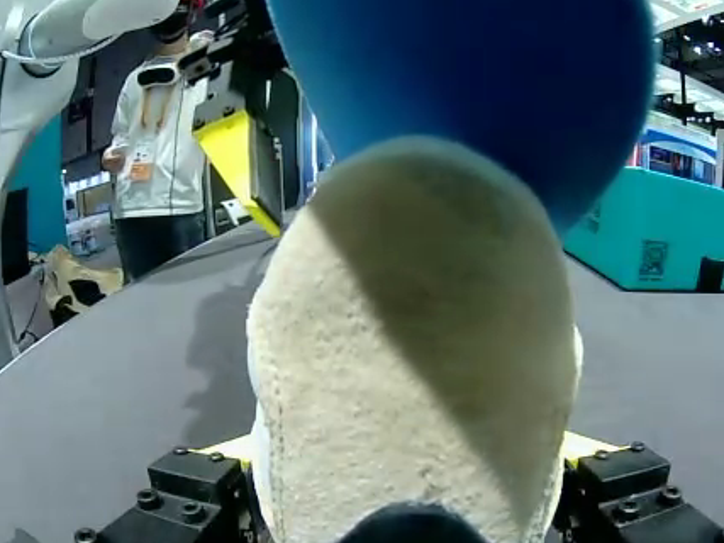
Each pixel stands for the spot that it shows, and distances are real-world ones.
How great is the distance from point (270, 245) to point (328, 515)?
1.818 ft

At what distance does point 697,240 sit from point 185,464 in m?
0.501

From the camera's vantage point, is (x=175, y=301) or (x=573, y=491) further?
(x=175, y=301)

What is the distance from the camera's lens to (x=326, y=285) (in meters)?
0.054

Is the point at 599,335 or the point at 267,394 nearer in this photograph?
the point at 267,394

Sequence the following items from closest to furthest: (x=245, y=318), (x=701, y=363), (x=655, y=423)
(x=655, y=423) → (x=701, y=363) → (x=245, y=318)

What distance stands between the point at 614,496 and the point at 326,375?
69mm

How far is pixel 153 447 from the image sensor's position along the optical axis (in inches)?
5.73

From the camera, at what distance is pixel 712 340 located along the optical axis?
19.7 centimetres

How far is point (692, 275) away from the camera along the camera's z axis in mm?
303

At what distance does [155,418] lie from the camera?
16.8 cm

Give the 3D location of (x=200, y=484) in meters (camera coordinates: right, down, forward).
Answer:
(-0.037, 0.045, 0.064)

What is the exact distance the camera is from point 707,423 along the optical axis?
116mm

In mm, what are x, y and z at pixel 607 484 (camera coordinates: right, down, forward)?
(52, 46, 54)

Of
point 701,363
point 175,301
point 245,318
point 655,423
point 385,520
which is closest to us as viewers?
point 385,520

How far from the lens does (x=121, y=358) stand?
0.232 meters

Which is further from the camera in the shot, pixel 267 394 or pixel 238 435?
pixel 238 435

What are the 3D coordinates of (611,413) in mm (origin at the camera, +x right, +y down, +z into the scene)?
(132, 75, 148)

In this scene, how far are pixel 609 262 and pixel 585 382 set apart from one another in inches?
10.09

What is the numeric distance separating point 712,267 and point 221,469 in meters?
0.530

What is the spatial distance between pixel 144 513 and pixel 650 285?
0.460m

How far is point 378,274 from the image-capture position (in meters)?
0.053

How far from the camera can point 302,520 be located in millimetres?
51
